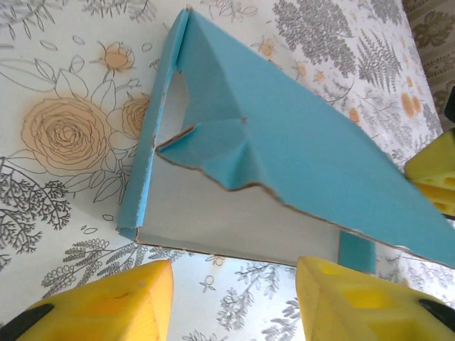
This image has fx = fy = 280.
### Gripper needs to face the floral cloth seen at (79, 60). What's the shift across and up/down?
Move 84 mm left and 61 mm up.

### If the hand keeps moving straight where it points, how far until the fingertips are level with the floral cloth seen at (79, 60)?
About 91 mm along the axis.

